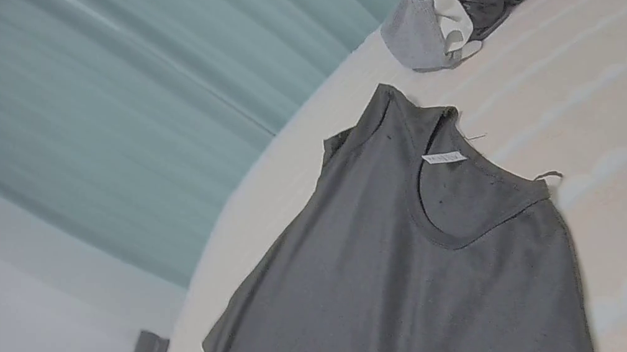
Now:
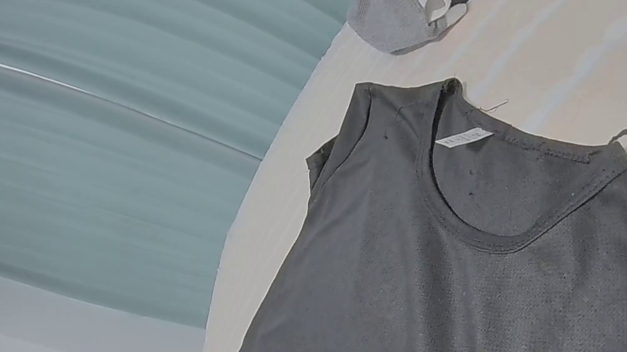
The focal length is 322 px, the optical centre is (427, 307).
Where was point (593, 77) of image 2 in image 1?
[550, 127]
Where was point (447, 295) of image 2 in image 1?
[406, 275]
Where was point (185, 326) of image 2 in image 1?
[169, 284]
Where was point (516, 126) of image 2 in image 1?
[485, 156]
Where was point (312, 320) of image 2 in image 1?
[297, 285]
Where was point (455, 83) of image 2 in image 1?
[453, 111]
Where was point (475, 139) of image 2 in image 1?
[453, 161]
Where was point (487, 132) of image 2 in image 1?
[462, 156]
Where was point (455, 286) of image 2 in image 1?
[413, 269]
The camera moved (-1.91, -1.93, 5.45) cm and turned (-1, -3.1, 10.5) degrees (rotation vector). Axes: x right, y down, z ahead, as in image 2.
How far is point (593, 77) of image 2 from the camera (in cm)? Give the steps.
Match in image 1: (550, 127)
Lens distortion: too large to triangulate
Depth ≈ 14.5 cm
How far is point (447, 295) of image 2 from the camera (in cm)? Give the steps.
Match in image 1: (406, 275)
Lens distortion: small
With the camera's turn undone = (406, 275) rotated by (1, 3.1, -10.5) degrees = (417, 272)
Parallax in x = 417 - 447 = -30 px
Pixels from centre = 417 - 427 = -10 px
Depth = (focal length × move right - pixels from centre × move ahead) / parallax = (322 × (-1.91) - (-10) × 5.45) / (-30) = (-615.02 - (-54.5)) / (-30) = -560.52 / (-30) = 18.7 cm
